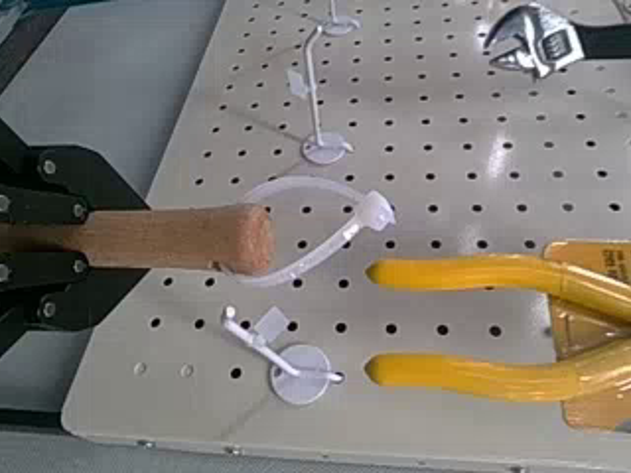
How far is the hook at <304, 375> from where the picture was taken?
0.232 m
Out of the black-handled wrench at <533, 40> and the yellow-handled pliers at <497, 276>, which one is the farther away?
the black-handled wrench
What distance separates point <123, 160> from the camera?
0.399 m
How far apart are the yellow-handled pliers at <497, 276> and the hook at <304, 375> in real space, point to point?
0.121 m
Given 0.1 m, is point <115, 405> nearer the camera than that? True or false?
false
